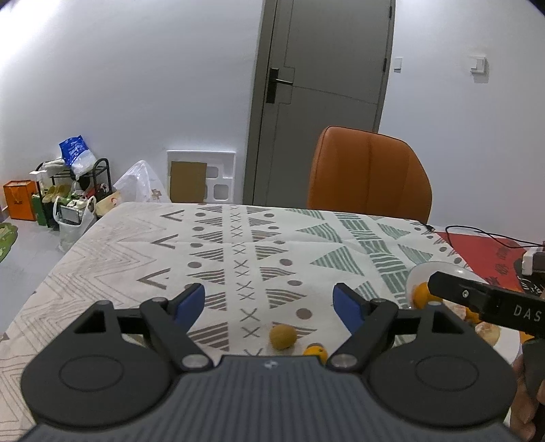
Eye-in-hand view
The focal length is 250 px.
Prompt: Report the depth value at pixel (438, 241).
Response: The distance from the camera to pixel (438, 241) is 44.2 cm.

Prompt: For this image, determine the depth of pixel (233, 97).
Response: The distance from the camera to pixel (233, 97) is 141.6 cm.

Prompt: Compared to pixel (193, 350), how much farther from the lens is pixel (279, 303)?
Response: Along the optical axis, pixel (279, 303) is offset behind pixel (193, 350) by 21.4 cm.

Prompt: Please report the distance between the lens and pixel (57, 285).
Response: Seen from the camera, pixel (57, 285) lies at a depth of 23.6 cm.

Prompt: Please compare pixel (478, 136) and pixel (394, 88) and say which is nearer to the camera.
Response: Of pixel (478, 136) and pixel (394, 88), the one in front from the camera's view is pixel (478, 136).

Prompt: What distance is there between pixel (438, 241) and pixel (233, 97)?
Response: distance from pixel (438, 241) to pixel (233, 97) is roughly 140.6 cm

